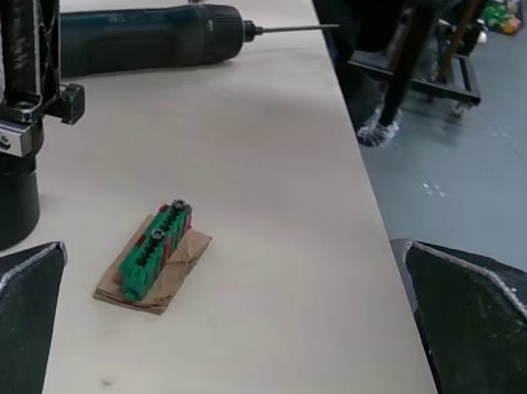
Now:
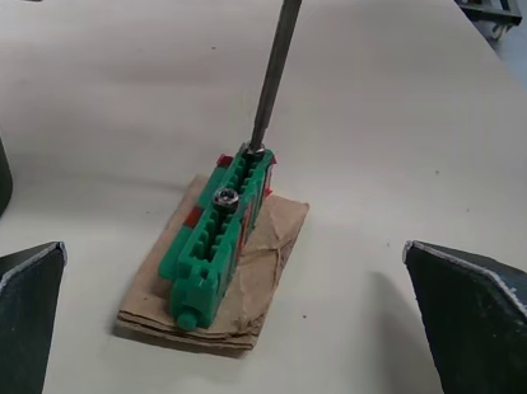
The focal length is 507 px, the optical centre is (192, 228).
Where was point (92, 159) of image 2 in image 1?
[88, 201]
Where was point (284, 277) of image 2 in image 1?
[188, 277]
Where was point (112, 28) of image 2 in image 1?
[108, 112]
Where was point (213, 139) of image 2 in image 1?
[159, 192]
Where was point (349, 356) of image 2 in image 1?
[214, 318]
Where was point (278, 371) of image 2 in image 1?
[175, 322]
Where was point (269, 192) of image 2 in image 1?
[190, 227]
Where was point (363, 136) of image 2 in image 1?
[256, 202]
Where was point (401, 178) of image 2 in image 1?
[271, 230]
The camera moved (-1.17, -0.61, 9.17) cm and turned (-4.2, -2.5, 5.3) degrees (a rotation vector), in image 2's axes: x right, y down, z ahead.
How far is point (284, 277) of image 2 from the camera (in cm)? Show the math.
In image 1: (188, 277)
Lens distortion: small
Corrected for the turn = (188, 277) rotated by (4.2, 2.5, -5.3) degrees = (213, 239)
Parallax in x = 213 − 284 = -71 px
Pixels from centre = 213 − 192 = 21 px
Depth = (focal length × move right − pixels from centre × move ahead) ÷ parallax = (507 × (-1.17) − 21 × 9.17) ÷ (-71) = (-593.19 − 192.57) ÷ (-71) = -785.76 ÷ (-71) = 11.1 cm
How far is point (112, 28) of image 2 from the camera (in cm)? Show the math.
In image 1: (108, 112)
Lens distortion: small
Corrected for the turn = (108, 112) rotated by (4.2, 2.5, -5.3) degrees = (117, 81)
Parallax in y = 81 − 28 = 53 px
Pixels from centre = 81 − 228 = -147 px
Depth = (focal length × move down − pixels from centre × move ahead) ÷ parallax = (507 × (-0.61) − (-147) × 9.17) ÷ 53 = (-309.27 − (-1347.99)) ÷ 53 = 1038.72 ÷ 53 = 19.6 cm
